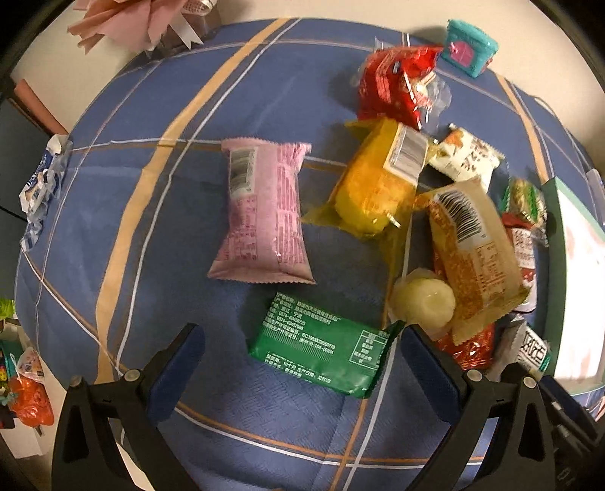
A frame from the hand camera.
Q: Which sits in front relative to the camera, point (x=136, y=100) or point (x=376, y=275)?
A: point (x=376, y=275)
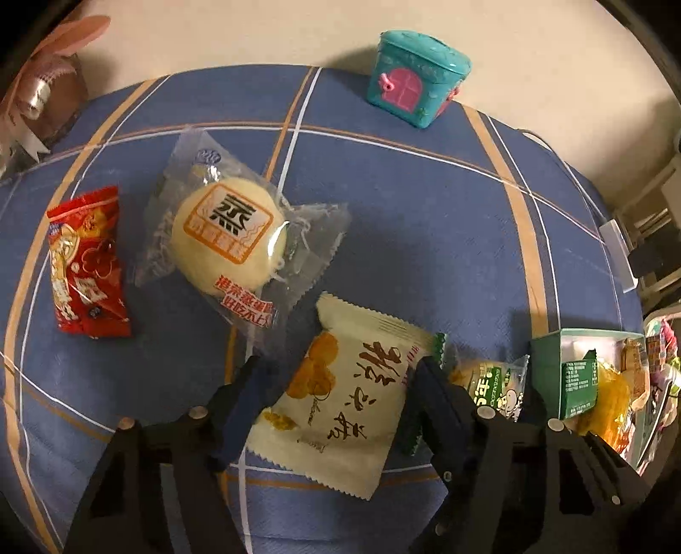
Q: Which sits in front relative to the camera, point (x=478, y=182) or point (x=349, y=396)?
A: point (x=349, y=396)
